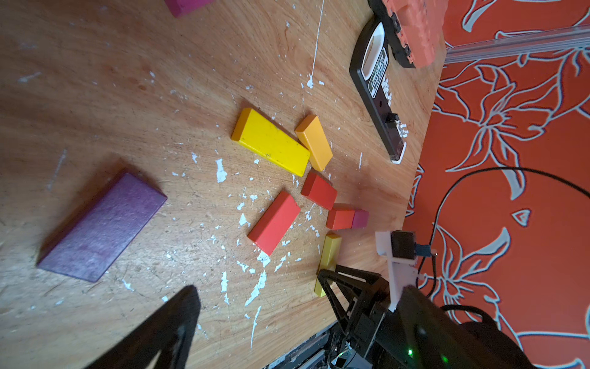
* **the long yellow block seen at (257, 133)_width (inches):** 1.2
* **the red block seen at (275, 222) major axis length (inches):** 2.4
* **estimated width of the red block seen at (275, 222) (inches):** 1.3
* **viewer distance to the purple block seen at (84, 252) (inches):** 4.6
